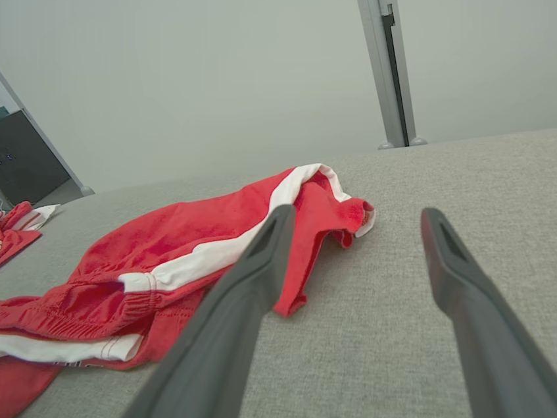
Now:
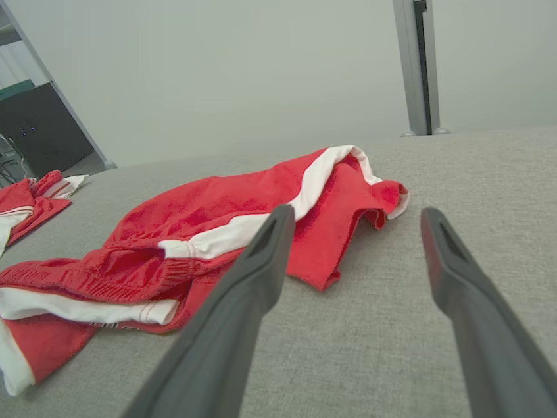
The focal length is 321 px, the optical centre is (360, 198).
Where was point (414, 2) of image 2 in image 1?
[382, 17]
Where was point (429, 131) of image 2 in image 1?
[406, 142]
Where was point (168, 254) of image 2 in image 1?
[127, 288]
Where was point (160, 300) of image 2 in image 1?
[123, 335]
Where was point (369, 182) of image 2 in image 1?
[339, 199]
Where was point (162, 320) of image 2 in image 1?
[124, 356]
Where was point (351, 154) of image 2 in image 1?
[319, 172]
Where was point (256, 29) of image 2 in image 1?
[227, 49]
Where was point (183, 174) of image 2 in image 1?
[155, 199]
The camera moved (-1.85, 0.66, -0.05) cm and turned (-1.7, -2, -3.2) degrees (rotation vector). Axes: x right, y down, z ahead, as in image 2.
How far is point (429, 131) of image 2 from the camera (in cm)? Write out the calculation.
Match in image 1: (406, 142)
Lens distortion: small
Without the rotation = (406, 142) rotated by (1.7, 2, 3.2) degrees = (421, 135)
Parallax in x = 421 - 429 = -8 px, too small to triangulate
Estimated depth: about 70.6 cm
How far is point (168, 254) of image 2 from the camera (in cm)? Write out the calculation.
Match in image 1: (127, 288)
Lens distortion: too large to triangulate
Estimated depth: about 20.7 cm
